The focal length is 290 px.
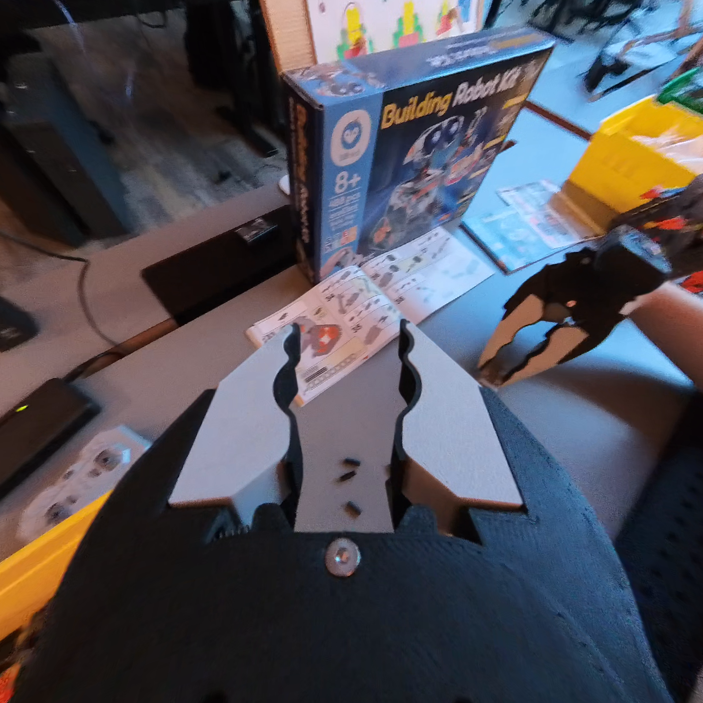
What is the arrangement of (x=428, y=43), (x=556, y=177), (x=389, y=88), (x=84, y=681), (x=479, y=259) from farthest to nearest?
(x=556, y=177) > (x=479, y=259) > (x=428, y=43) > (x=389, y=88) > (x=84, y=681)

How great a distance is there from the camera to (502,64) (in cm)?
30.1

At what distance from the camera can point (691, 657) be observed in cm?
25.0

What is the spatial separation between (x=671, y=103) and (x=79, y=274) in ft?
3.567

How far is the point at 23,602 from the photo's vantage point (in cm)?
21.2

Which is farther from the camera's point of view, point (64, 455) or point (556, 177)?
point (556, 177)

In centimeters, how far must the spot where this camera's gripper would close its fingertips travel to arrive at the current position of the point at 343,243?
24.9

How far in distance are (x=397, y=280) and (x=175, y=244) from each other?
332 mm

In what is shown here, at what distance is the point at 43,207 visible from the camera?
114.2cm

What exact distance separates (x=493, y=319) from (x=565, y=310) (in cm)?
11.1

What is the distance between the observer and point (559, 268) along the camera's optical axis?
0.301 metres

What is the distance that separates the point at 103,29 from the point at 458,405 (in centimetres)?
376.9

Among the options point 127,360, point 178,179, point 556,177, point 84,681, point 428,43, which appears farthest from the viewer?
point 178,179

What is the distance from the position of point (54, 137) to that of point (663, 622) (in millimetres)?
1749

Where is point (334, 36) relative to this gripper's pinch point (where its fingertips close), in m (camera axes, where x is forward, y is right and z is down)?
(0.140, -0.016, -0.298)

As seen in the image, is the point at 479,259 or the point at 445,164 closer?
the point at 445,164

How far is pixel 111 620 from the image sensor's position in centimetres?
4.4

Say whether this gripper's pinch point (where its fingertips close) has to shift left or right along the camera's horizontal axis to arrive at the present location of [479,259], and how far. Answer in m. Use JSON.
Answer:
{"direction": "right", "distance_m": 0.208}

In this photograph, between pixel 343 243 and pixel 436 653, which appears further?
pixel 343 243

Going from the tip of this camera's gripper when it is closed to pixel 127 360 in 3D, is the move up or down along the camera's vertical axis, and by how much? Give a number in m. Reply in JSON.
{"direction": "down", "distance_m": 0.025}

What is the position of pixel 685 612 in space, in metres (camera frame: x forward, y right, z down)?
(0.264, 0.299, 0.234)

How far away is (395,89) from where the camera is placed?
248 millimetres

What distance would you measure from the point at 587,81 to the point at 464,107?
37.56 inches

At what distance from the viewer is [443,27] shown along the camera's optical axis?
0.372 metres

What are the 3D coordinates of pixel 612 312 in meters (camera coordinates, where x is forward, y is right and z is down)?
(0.290, 0.256, -0.039)

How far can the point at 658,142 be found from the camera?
0.573 meters

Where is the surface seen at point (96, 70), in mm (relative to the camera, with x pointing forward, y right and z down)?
(1964, -1695, -1873)
